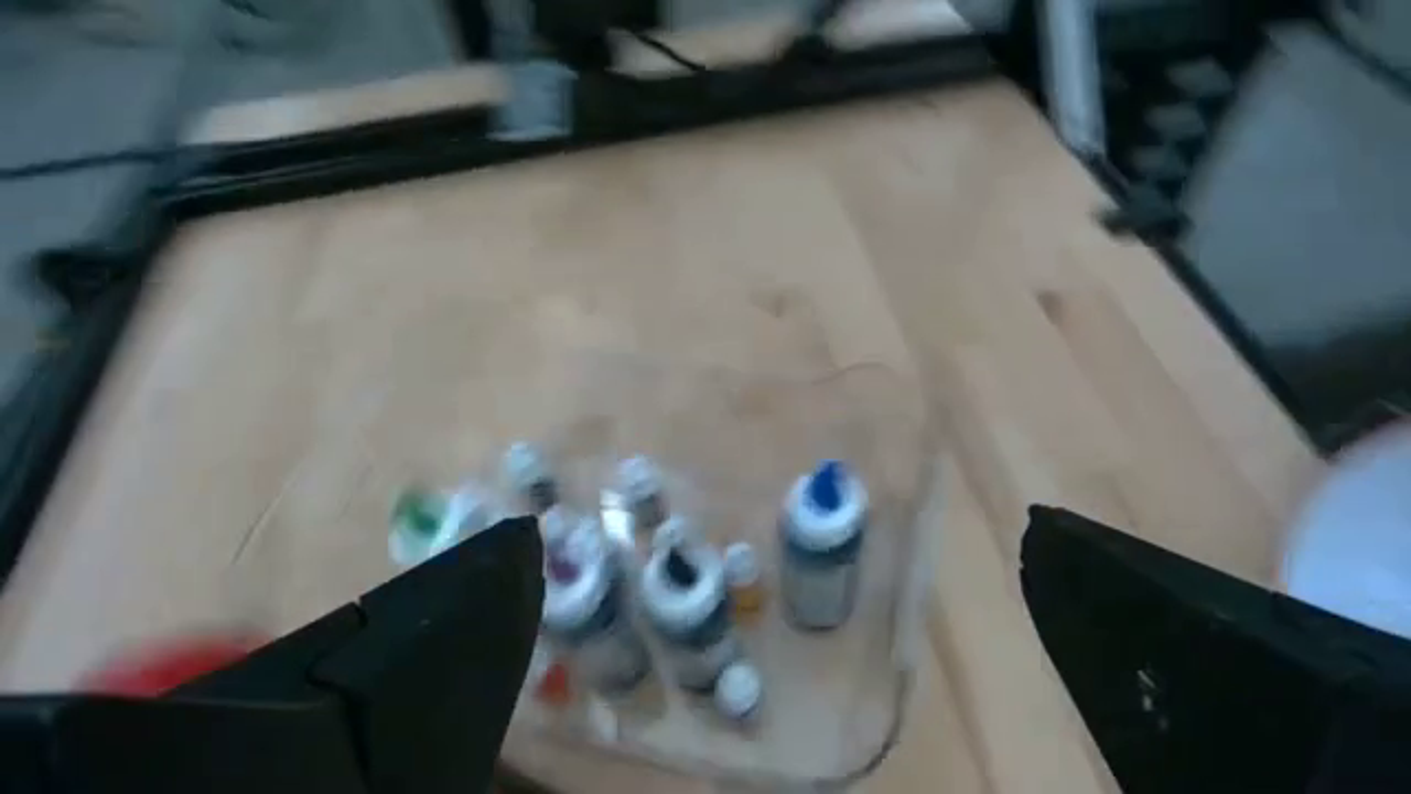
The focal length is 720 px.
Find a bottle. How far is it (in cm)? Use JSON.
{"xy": [825, 503], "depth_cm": 27.4}
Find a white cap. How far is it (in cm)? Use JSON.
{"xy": [737, 684], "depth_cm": 29.9}
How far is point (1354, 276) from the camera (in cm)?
50.9
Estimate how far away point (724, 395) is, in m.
0.429
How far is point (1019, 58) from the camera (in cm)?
58.7
